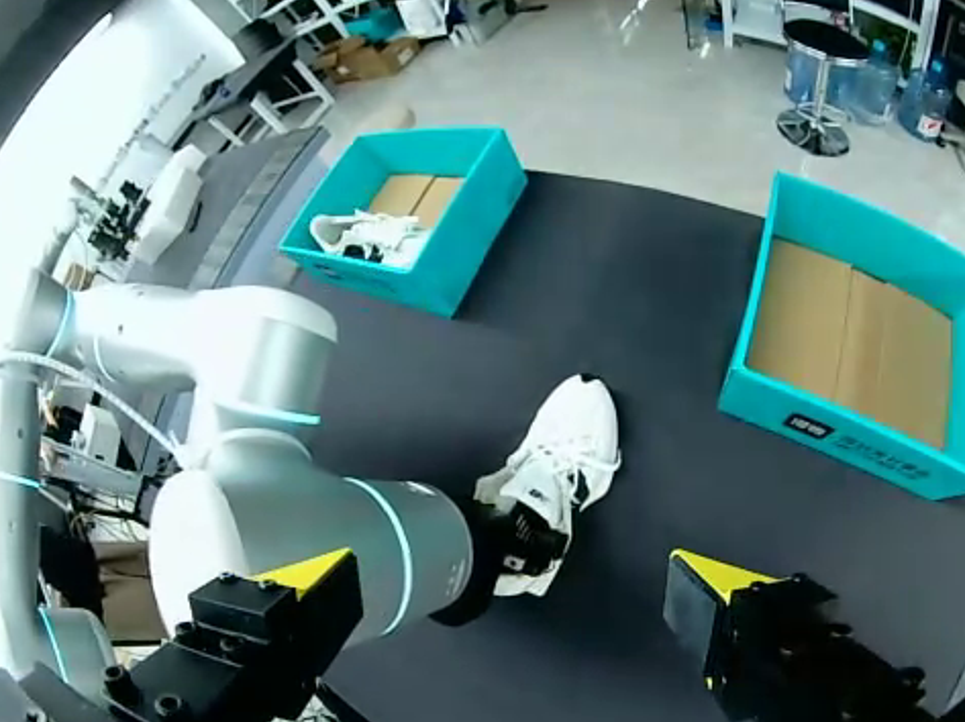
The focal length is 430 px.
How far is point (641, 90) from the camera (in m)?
1.736
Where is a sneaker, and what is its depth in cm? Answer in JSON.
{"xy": [562, 466], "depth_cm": 47.6}
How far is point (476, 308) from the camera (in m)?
0.664
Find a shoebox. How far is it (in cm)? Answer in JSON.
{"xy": [390, 164], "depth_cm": 80.6}
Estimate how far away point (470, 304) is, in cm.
67.0
